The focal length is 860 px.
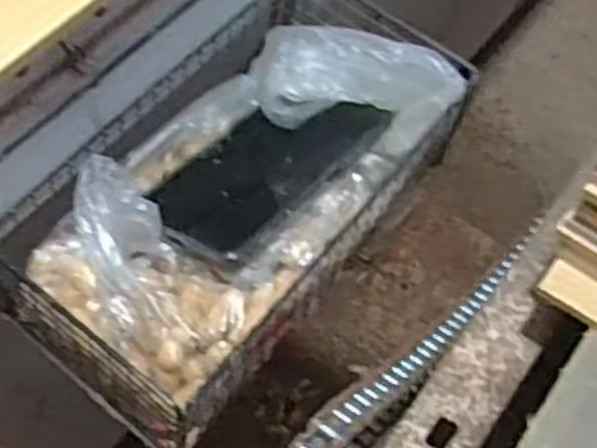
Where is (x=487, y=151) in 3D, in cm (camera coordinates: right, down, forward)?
(32.4, -12.6, 152.2)

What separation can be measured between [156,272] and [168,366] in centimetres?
5.5

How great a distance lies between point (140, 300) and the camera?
412 mm

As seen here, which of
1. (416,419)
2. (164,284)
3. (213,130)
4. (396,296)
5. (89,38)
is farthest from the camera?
(396,296)

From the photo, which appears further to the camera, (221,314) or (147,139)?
(147,139)

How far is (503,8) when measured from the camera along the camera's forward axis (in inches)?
58.29

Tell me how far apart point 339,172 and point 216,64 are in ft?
0.32

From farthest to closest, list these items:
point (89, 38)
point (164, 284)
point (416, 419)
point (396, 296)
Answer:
point (396, 296), point (416, 419), point (164, 284), point (89, 38)

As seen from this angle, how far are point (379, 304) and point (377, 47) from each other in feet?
3.00

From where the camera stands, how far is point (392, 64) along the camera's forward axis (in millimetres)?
461

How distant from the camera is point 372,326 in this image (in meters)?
1.33

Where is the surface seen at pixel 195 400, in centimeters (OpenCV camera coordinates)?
(-5.2, 8.9, 43.4)

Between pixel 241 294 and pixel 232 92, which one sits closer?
pixel 241 294

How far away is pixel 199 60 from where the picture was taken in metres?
0.48

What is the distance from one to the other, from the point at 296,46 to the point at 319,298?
0.14 metres

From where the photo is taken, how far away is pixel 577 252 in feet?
1.85

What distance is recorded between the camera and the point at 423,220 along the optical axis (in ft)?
4.70

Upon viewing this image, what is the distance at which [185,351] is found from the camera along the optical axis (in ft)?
1.38

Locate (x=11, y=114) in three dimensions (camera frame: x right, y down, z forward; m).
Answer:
(-0.134, -0.051, 0.390)

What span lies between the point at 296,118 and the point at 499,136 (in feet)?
3.62

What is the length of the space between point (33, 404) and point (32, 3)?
1.785 feet

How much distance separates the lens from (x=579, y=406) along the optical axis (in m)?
0.53

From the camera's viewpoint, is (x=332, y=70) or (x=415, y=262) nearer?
(x=332, y=70)
